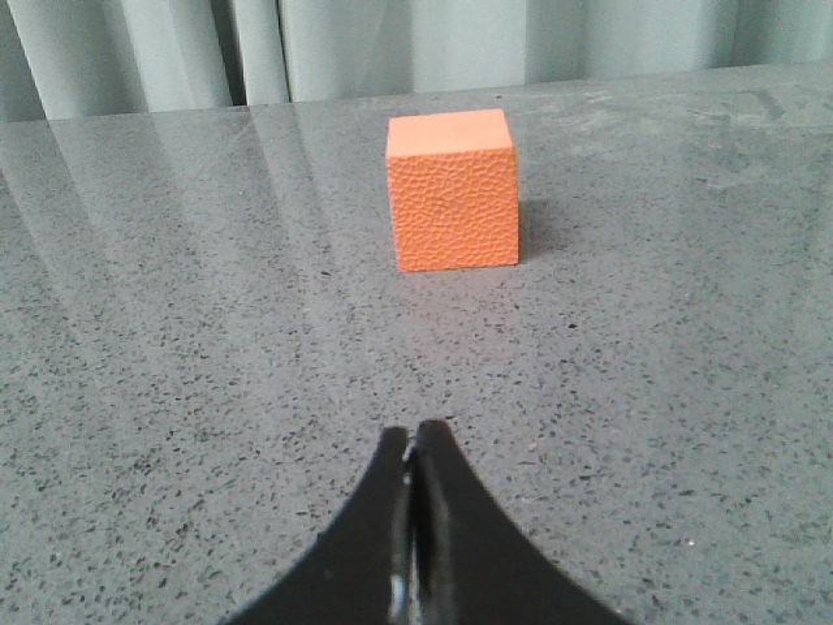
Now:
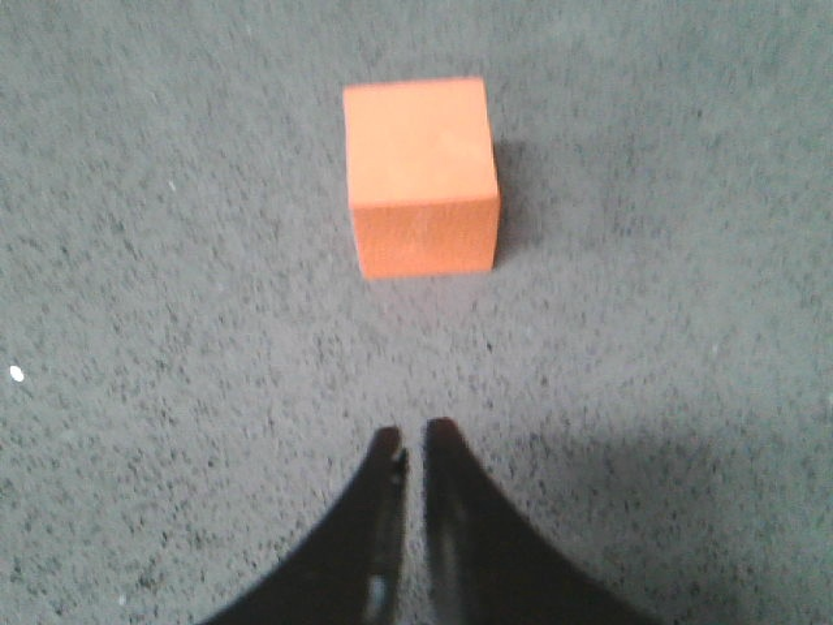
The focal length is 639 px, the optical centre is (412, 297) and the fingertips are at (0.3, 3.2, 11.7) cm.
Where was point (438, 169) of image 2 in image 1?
[464, 139]
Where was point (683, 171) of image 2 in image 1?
[696, 207]
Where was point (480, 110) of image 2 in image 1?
[501, 118]
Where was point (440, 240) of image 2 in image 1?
[467, 214]
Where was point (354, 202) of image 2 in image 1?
[391, 157]
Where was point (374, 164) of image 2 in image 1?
[410, 140]
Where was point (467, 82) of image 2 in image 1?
[491, 110]
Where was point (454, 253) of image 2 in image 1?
[481, 234]
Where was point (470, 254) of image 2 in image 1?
[496, 238]
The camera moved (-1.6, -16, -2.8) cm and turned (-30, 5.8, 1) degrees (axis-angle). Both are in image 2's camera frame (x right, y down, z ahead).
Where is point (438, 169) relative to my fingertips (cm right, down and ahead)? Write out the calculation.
Same point in image 1: (464, 139)
Lens distortion: small
Corrected for the turn = (464, 139) rotated by (30, -5.8, -1) degrees = (397, -317)
Disparity in y = -317 - 169 = -486 px
Pixels from centre = -317 - 297 = -614 px
Depth = (focal length · move down - pixels from centre · move ahead) / disparity = (639 · (-16) - (-614) · (-2.8)) / (-486) = (-10224 - 1719.2) / (-486) = -11943.2 / (-486) = 24.6 cm
Right of the camera = (x - centre x) · depth / focal length = (438 - 412) · 24.6 / 639 = 1.0 cm
Down from the camera = (y - centre y) · depth / focal length = (169 - 297) · 24.6 / 639 = -4.9 cm
From the fingertips = (right, down, depth) - fingertips = (1.0, -4.9, 24.6) - (0.3, 3.2, 11.7) = (0.7, -8.1, 12.9) cm
Between the fingers? no
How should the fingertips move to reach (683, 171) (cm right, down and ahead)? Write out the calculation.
Same point in image 1: (696, 207)
Lens distortion: small
Corrected for the turn = (696, 207) rotated by (30, -5.8, -1) degrees = (675, -194)
Disparity in y = -194 - 171 = -365 px
Pixels from centre = -194 - 297 = -491 px
Depth = (focal length · move down - pixels from centre · move ahead) / disparity = (639 · (-16) - (-491) · (-2.8)) / (-365) = (-10224 - 1374.8) / (-365) = -11598.8 / (-365) = 31.8 cm
Right of the camera = (x - centre x) · depth / focal length = (683 - 412) · 31.8 / 639 = 13.5 cm
Down from the camera = (y - centre y) · depth / focal length = (171 - 297) · 31.8 / 639 = -6.3 cm
From the fingertips = (right, down, depth) - fingertips = (13.5, -6.3, 31.8) - (0.3, 3.2, 11.7) = (13.2, -9.5, 20.1) cm
Between the fingers? no
